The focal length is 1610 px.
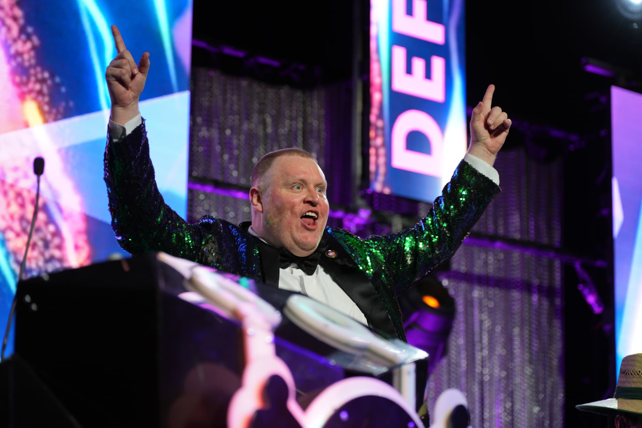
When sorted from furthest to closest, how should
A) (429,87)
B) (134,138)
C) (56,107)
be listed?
(429,87) → (56,107) → (134,138)

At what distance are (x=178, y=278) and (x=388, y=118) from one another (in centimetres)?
680

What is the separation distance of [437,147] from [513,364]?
2379 mm

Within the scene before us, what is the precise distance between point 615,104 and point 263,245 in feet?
23.1

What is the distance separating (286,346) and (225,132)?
6.92 meters

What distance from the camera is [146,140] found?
11.1ft

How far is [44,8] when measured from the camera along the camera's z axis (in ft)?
21.0

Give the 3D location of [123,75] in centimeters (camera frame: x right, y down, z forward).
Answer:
(-38, -27, 312)

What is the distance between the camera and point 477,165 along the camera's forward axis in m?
4.02

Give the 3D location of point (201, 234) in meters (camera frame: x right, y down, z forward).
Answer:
(-0.28, 0.05, 3.78)

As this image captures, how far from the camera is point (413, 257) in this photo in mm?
4023

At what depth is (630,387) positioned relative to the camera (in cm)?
455

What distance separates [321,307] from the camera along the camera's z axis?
6.72 feet

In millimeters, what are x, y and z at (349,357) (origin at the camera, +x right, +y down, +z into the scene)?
(35, 175, 1967)

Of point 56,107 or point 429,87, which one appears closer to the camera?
point 56,107

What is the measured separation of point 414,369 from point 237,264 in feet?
5.87

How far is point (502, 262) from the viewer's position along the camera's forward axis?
10.9 m

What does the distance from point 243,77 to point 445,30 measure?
1.24 m

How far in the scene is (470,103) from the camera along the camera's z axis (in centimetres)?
1027

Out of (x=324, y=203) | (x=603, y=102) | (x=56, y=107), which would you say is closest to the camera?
(x=324, y=203)

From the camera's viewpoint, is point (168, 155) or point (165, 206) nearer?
point (165, 206)

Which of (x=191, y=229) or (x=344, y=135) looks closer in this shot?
(x=191, y=229)

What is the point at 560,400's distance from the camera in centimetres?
1091
